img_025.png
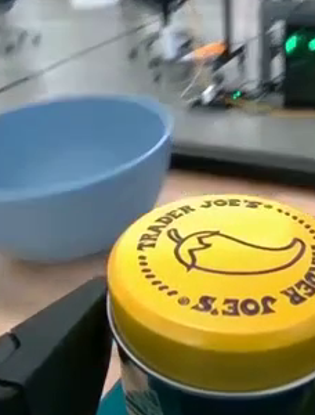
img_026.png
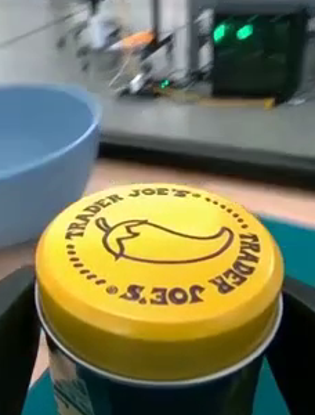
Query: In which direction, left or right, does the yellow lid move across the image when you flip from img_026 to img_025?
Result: right
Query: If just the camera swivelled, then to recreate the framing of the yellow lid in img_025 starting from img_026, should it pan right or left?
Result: left
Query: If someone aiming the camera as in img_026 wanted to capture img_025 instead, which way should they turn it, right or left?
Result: left
